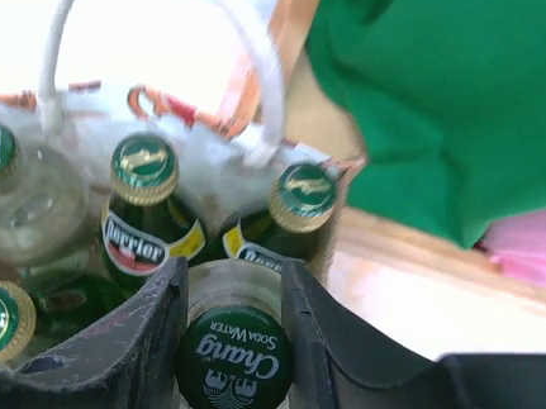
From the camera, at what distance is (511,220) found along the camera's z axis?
32.4 cm

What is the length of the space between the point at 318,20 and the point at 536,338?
12.61 inches

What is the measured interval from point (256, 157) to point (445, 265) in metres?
0.181

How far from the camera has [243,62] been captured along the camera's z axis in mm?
448

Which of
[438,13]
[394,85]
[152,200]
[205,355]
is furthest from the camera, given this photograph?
[394,85]

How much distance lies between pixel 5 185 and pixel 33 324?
77 millimetres

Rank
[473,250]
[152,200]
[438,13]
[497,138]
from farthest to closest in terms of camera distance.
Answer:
[473,250]
[497,138]
[438,13]
[152,200]

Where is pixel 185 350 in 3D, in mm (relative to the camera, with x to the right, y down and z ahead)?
(-14, 24, 81)

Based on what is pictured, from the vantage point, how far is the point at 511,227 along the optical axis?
1.065 ft

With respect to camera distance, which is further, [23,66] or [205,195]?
[23,66]

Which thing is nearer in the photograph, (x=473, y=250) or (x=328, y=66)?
(x=473, y=250)

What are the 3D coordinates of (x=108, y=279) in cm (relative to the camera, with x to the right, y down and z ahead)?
(-9.8, 4.5, 29.2)

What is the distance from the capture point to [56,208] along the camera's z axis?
0.832 feet

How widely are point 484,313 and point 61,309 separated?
0.321 m

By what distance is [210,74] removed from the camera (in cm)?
43.7

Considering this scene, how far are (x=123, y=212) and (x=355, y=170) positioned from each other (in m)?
0.117

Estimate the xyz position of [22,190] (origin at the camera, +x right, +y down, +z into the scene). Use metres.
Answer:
(-0.120, -0.007, 0.231)

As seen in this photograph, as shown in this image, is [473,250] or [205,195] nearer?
[205,195]

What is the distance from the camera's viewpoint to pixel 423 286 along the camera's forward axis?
1.317ft

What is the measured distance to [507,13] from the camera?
0.269 m

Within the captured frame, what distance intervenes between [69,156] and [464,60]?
9.93 inches

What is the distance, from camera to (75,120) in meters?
0.265

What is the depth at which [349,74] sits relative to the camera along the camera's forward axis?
16.58 inches
